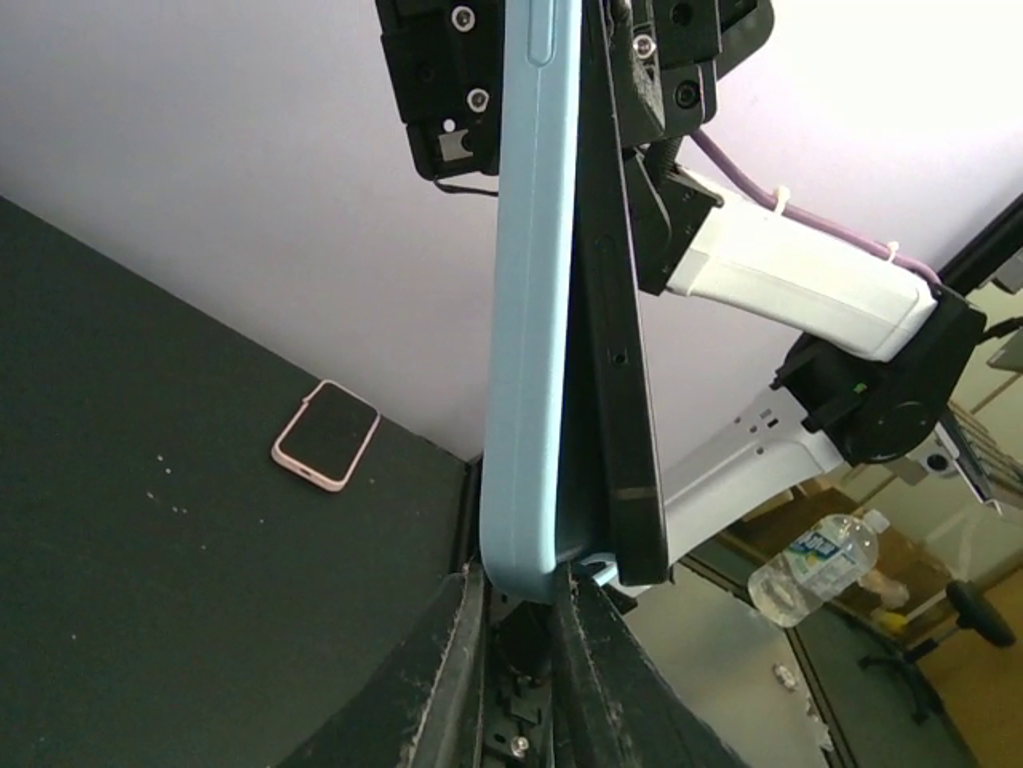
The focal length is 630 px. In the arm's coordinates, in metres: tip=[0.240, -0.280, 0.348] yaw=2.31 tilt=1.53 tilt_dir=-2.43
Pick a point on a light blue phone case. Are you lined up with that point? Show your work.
Light blue phone case: pixel (541, 28)
Spot straight below the gripper: below the image
Offset right in the image ≈ -0.041 m
Offset up in the image ≈ 0.038 m
Image right, in the arm's axes = (cos(yaw), sin(yaw)) = (cos(2.31), sin(2.31)) = (-0.674, 0.739)
Image up, in the arm's axes = (-sin(yaw), cos(yaw)) = (-0.739, -0.674)
Move = offset right × image right + offset up × image up = -0.041 × (-0.674, 0.739) + 0.038 × (-0.739, -0.674) = (0.000, -0.056) m
Goal = tip + move = (0.240, -0.280) + (0.000, -0.056) = (0.240, -0.336) m
Distance to move = √(0.000² + (-0.056)²) = 0.056 m
Lined up (within 0.02 m)? 0.056 ≥ 0.02, so no
